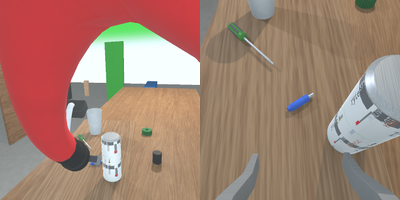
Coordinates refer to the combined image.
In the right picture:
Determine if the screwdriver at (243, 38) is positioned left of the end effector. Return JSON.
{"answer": true}
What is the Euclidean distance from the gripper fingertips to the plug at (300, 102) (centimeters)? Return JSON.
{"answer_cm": 10.3}
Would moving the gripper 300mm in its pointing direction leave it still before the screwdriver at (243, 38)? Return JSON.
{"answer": false}
